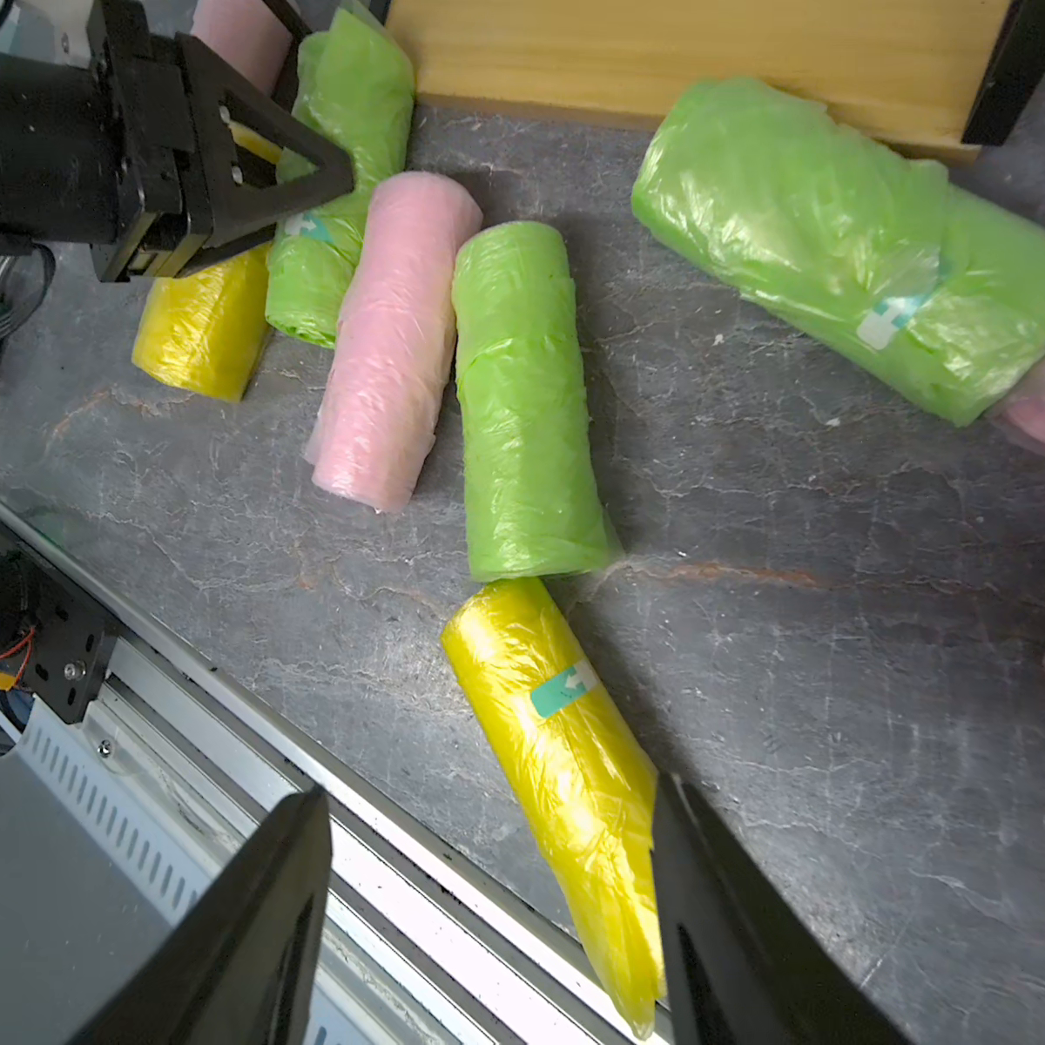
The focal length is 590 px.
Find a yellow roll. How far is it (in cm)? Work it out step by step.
Pixel: (574, 759)
Endpoints: (531, 826), (653, 770)
Span in pixels = √((653 − 531)² + (826 − 770)²) = 134 px
Actual span ≈ 4.8 cm
Distance from the camera = focal length × actual span ÷ span in pixels = 590 × 4.8 ÷ 134 = 21.1 cm
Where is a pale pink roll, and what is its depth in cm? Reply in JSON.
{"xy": [394, 353], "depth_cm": 26.4}
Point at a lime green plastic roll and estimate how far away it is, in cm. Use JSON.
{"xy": [353, 103], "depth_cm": 28.1}
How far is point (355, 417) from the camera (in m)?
0.261
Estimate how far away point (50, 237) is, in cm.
22.5
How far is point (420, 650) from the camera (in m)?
0.285
